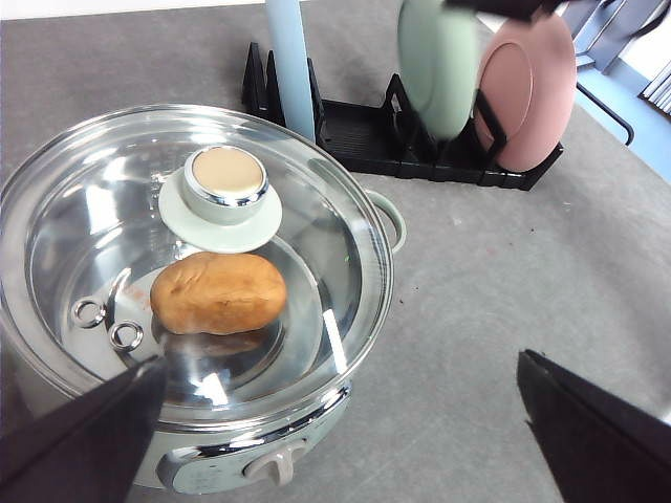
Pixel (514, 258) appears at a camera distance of 24 in.
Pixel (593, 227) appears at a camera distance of 27 in.
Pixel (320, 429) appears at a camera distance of 12 in.
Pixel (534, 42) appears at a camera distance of 22 in.
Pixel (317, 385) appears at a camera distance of 11 in.
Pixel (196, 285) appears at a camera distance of 13 in.
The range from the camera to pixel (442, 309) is 20 in.
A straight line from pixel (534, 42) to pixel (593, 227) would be 11 in long.
